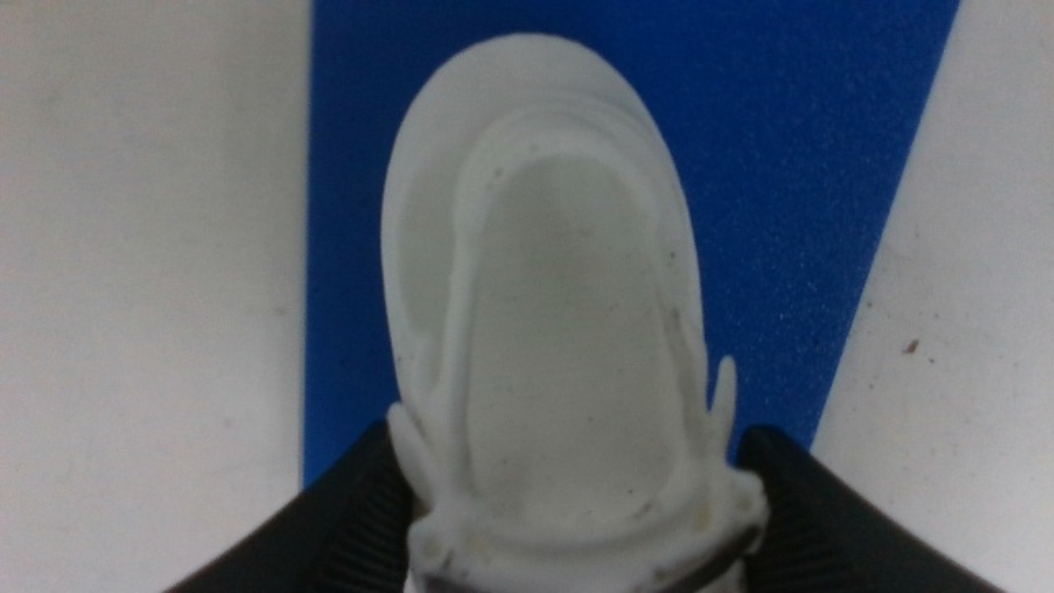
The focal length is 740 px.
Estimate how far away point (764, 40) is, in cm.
13.6
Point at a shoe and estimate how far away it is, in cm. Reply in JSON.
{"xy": [562, 437], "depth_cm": 11.2}
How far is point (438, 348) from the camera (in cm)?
12.9
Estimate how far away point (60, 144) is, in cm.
14.9
